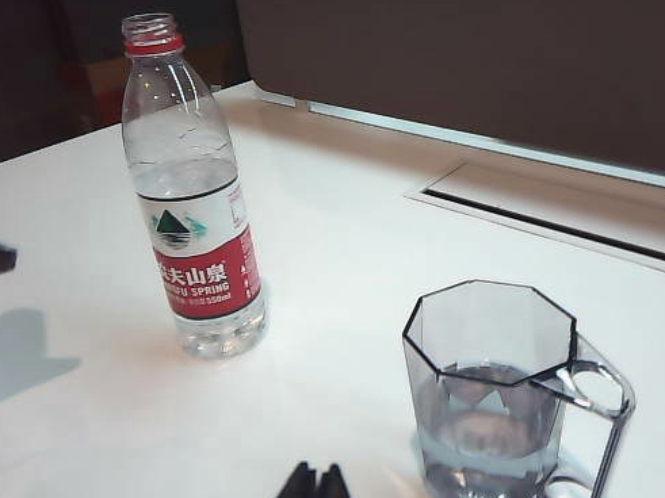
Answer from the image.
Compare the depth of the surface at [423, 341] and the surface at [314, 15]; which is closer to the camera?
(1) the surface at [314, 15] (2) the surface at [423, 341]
2
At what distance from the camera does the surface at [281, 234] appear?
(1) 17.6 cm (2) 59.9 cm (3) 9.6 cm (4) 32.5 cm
2
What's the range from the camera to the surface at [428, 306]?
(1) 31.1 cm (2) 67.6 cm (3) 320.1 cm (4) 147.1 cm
1
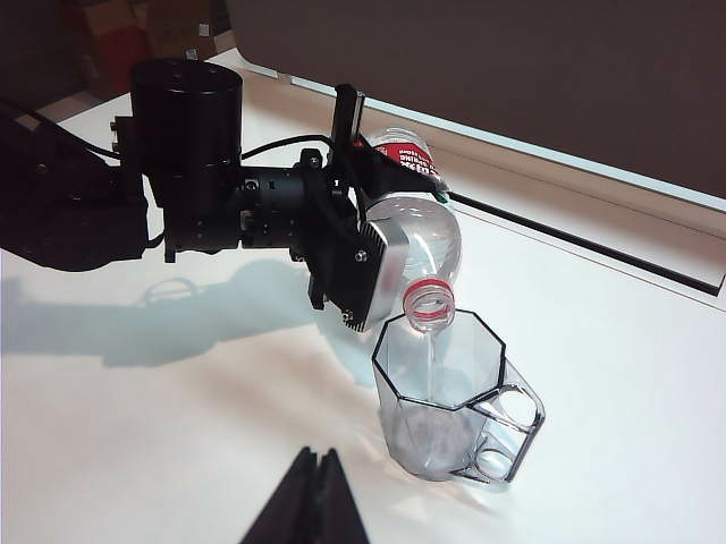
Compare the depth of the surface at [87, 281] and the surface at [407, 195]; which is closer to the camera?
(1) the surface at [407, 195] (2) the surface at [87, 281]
1
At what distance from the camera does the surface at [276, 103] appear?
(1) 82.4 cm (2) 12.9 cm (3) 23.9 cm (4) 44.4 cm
1
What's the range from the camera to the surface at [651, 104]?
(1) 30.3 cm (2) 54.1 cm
2
